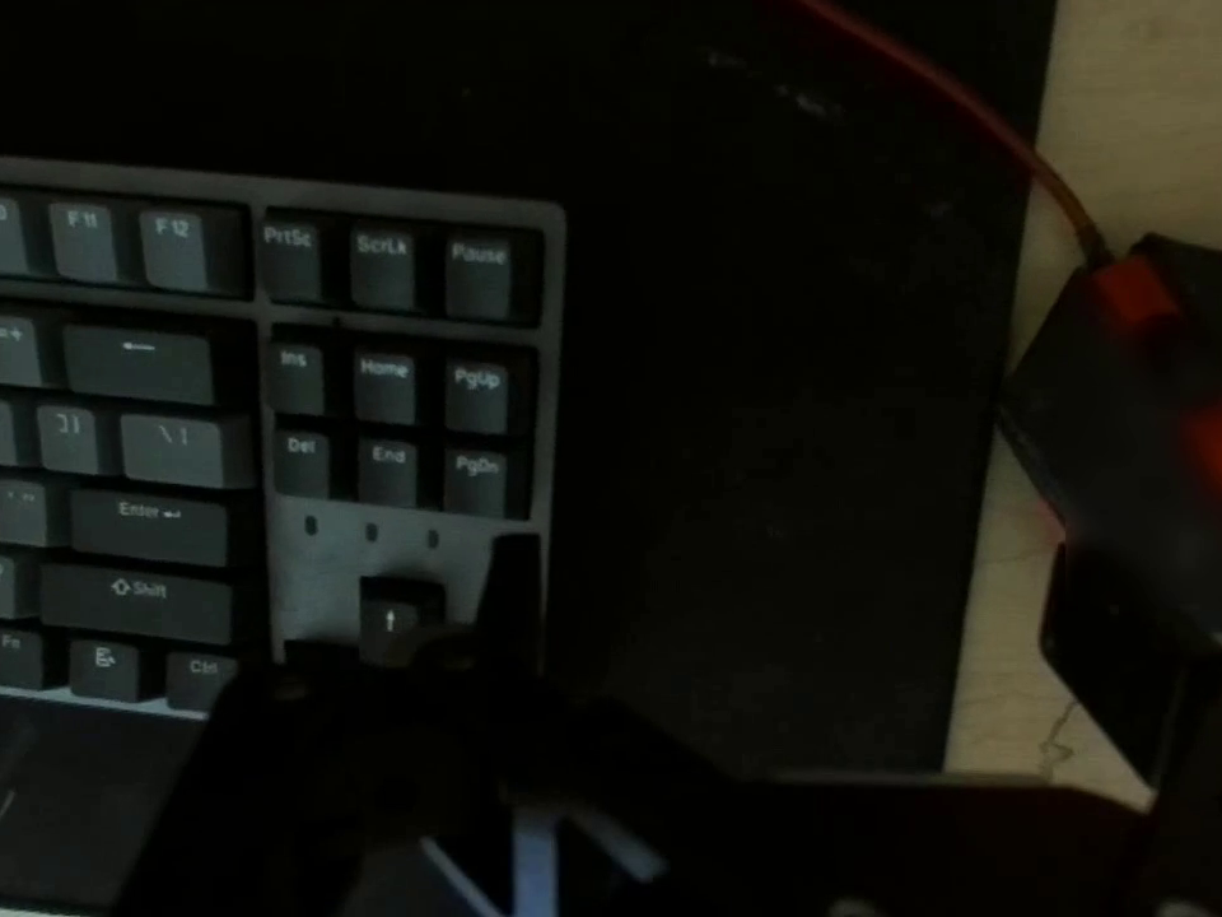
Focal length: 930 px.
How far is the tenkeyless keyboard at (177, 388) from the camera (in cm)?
21.0
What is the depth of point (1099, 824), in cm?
9.1
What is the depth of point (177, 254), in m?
0.183
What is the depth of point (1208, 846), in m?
0.077
